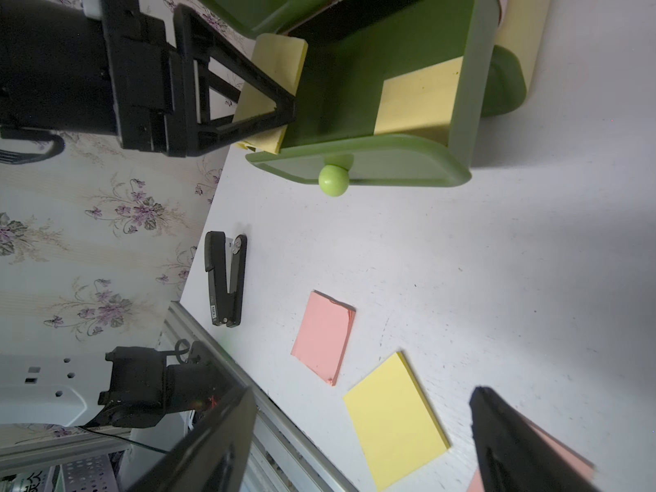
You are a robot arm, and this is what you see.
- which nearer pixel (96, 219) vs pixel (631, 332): pixel (631, 332)
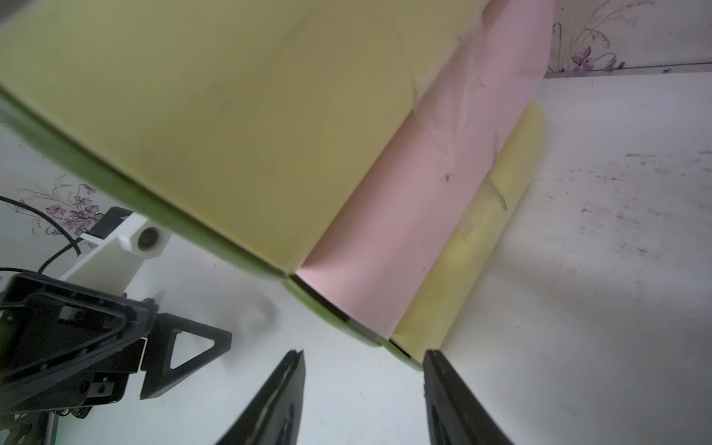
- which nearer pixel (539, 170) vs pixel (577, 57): pixel (539, 170)
